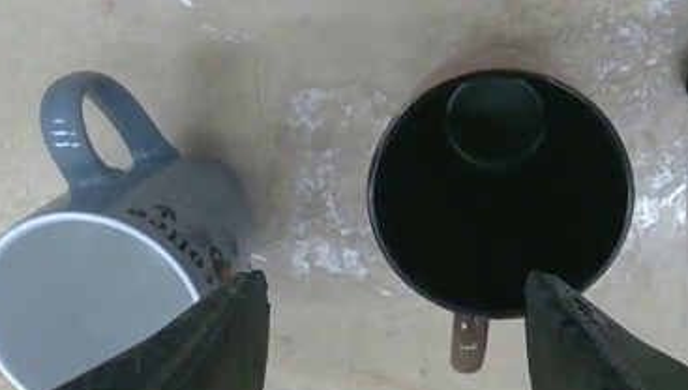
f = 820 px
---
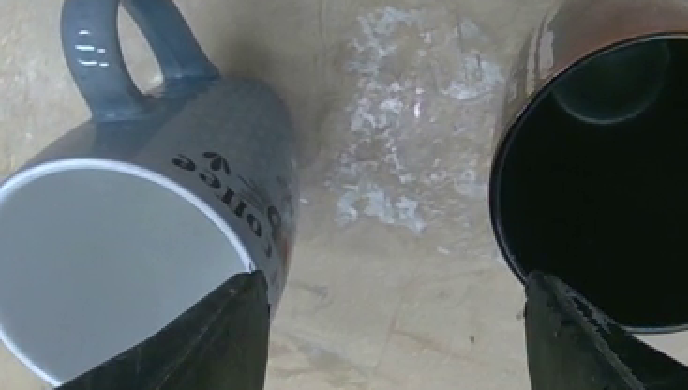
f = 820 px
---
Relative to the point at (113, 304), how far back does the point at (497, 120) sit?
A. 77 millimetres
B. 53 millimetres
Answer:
B. 53 millimetres
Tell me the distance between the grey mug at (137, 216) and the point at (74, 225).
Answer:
15 millimetres
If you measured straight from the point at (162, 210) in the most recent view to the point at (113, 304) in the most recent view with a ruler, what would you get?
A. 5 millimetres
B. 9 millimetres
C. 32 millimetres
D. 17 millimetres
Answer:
C. 32 millimetres
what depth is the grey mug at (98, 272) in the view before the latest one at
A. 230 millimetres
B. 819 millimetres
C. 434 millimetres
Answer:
A. 230 millimetres
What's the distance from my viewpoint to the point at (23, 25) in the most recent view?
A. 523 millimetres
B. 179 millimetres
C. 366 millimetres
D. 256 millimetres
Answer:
D. 256 millimetres
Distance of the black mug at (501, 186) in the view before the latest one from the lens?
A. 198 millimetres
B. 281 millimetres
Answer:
B. 281 millimetres
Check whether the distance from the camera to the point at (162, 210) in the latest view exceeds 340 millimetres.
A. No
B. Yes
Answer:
A. No
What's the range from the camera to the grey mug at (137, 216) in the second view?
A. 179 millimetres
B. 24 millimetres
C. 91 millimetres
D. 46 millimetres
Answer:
A. 179 millimetres
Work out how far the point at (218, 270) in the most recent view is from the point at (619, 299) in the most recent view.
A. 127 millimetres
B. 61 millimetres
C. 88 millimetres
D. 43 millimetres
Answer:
C. 88 millimetres
